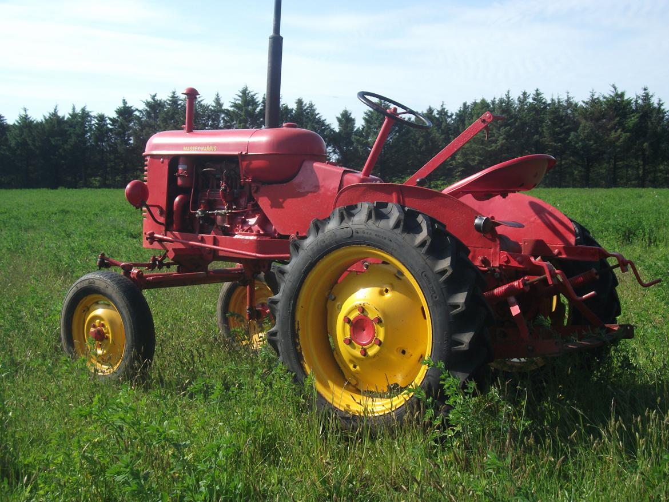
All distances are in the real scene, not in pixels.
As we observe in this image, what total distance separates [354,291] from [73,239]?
1096 cm

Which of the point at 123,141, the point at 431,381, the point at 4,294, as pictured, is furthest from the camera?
the point at 123,141

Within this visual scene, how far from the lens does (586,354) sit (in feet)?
11.4

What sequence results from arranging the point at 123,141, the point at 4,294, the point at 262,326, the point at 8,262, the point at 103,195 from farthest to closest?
the point at 123,141
the point at 103,195
the point at 8,262
the point at 4,294
the point at 262,326

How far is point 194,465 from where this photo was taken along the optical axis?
7.83 feet

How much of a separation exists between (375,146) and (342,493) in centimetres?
228

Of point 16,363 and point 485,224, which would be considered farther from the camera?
point 16,363

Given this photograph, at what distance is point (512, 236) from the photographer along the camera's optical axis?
3.91m

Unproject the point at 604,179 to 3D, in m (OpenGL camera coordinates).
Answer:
(25.19, 6.64, -53.62)

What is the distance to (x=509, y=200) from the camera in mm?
3988

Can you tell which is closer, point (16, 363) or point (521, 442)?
point (521, 442)

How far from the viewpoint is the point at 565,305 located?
3.97 meters

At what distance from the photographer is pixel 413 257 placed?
2697mm

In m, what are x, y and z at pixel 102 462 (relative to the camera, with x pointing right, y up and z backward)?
(-0.97, -0.88, -2.40)

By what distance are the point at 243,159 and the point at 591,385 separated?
283cm

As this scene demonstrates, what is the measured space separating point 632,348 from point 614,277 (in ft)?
1.79

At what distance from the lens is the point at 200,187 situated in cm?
484

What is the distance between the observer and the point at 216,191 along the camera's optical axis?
474cm

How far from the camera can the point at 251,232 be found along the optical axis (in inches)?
174

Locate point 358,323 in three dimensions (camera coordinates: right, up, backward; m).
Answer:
(0.13, -0.38, -3.05)

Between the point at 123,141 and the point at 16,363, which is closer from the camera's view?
the point at 16,363

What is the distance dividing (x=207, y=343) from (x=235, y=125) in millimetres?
39497

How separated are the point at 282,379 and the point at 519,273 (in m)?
1.57
